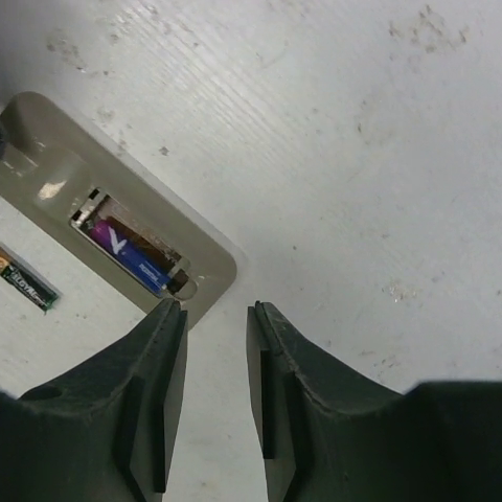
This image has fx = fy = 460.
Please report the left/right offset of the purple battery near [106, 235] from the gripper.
5 centimetres to the left
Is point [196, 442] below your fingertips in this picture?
Yes
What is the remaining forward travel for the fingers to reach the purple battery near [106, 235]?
Around 6 centimetres
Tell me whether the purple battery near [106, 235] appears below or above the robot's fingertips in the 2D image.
Above
